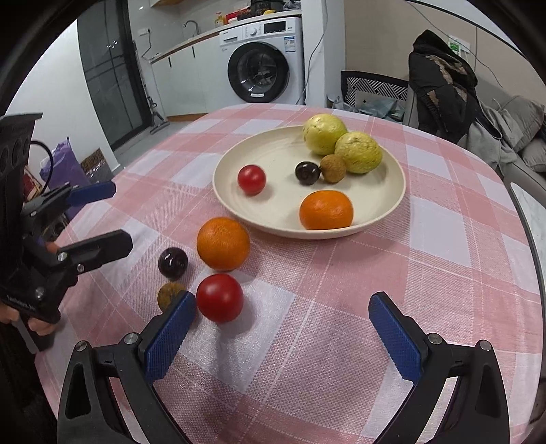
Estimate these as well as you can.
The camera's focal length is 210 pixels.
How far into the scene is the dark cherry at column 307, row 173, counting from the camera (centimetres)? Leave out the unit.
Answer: 19.9
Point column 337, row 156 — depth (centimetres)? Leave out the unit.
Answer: 19.6
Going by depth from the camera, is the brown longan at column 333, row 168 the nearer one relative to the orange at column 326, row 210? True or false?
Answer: False.
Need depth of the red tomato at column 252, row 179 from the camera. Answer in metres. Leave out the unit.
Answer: 0.191
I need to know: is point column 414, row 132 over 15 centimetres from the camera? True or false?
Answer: True.
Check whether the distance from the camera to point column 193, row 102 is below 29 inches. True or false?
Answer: False.
